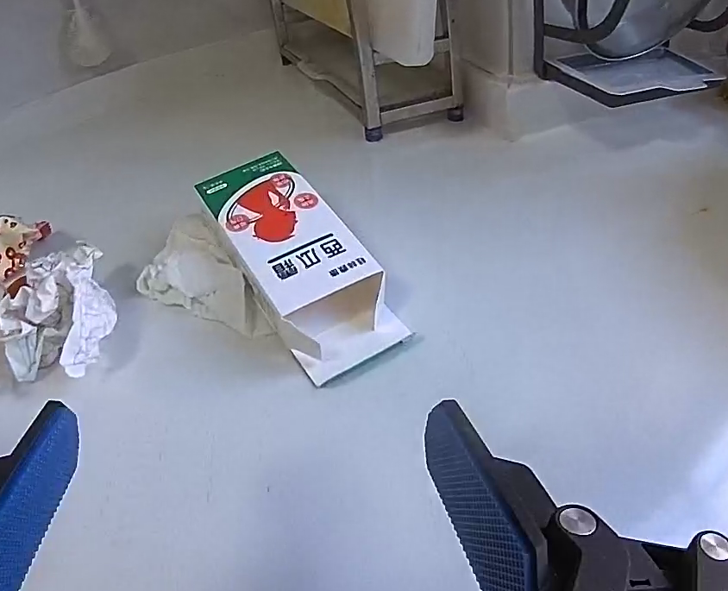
**Question:** Is the camera closer to the surface at 184,397 than to the surface at 162,286? Return a boolean.
**Answer:** true

**Question:** 110 centimetres — is the surface at 109,59 closer than that to the camera? Return a boolean.
**Answer:** true

**Question:** At what distance from the camera does the surface at 62,512 appear? A rough figure will do. Spell it out.
**Answer:** eighteen centimetres

**Question:** how far away is the surface at 673,205 from the camera in this shot
A rough figure will do. Spell it out.
**Answer:** thirty centimetres

**Question:** Tell me the distance from the viewpoint to the surface at 267,272. A rough figure will do. Spell it out.
**Answer:** twenty-three centimetres

**Question:** Quick one: depth of the surface at 448,462? A rough figure will do. Spell it out.
**Answer:** eleven centimetres

